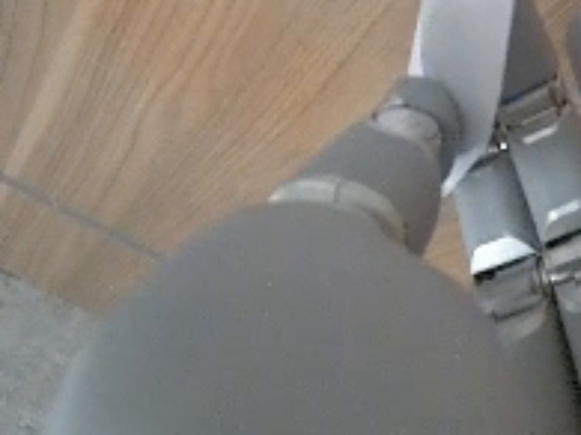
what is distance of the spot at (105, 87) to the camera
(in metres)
roughly 0.559 metres
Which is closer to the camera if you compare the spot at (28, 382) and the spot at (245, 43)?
the spot at (245, 43)
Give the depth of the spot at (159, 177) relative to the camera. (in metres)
roughly 0.632 metres
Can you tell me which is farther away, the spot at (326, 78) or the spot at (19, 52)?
the spot at (19, 52)
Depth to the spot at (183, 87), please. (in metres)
roughly 0.527 metres
